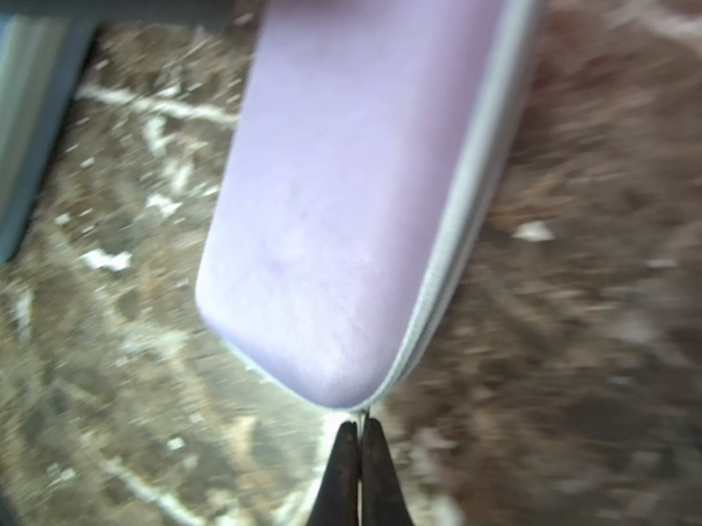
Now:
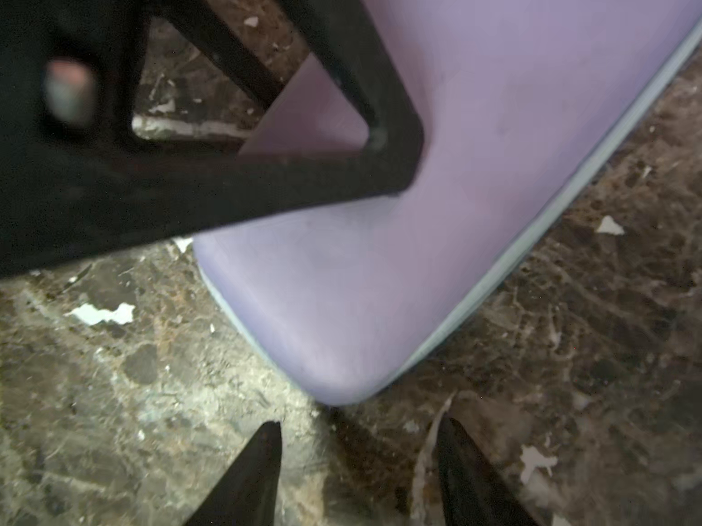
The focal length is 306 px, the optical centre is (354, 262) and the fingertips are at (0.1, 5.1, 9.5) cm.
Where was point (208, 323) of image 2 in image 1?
[181, 277]
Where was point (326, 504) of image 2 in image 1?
[253, 443]
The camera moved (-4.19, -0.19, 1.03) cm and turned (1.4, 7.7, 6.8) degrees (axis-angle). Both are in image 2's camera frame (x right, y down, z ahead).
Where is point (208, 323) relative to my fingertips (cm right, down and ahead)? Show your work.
Same point in image 1: (181, 277)
Lens distortion: small
With the camera's turn undone = (181, 277) rotated by (-1.4, -7.7, -6.8) degrees = (125, 311)
Parallax in x = 125 - 208 = -83 px
Pixels from centre = 125 - 354 = -229 px
Depth = (focal length · move right - pixels from centre · move ahead) / parallax = (306 · (-4.19) - (-229) · 1.03) / (-83) = (-1282.14 - (-235.87)) / (-83) = -1046.27 / (-83) = 12.6 cm
Right of the camera = (x - centre x) · depth / focal length = (208 - 354) · 12.6 / 306 = -6.0 cm
Down from the camera = (y - centre y) · depth / focal length = (323 - 262) · 12.6 / 306 = 2.5 cm
Offset = (right, down, depth) - fingertips = (-6.0, 2.5, 12.6) - (0.1, 5.1, 9.5) = (-6.1, -2.6, 3.1) cm
Is that point where the fingertips would close? no
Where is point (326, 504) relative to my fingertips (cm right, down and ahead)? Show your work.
Same point in image 1: (253, 443)
Lens distortion: small
With the camera's turn undone = (253, 443) rotated by (-1.4, -7.7, -6.8) degrees = (228, 477)
Parallax in x = 228 - 326 = -98 px
Pixels from centre = 228 - 354 = -126 px
Depth = (focal length · move right - pixels from centre · move ahead) / parallax = (306 · (-4.19) - (-126) · 1.03) / (-98) = (-1282.14 - (-129.78)) / (-98) = -1152.36 / (-98) = 11.8 cm
Right of the camera ≈ -1.1 cm
Down from the camera ≈ 8.8 cm
Offset = (right, down, depth) - fingertips = (-1.1, 8.8, 11.8) - (0.1, 5.1, 9.5) = (-1.2, 3.7, 2.3) cm
Is that point where the fingertips would close? no
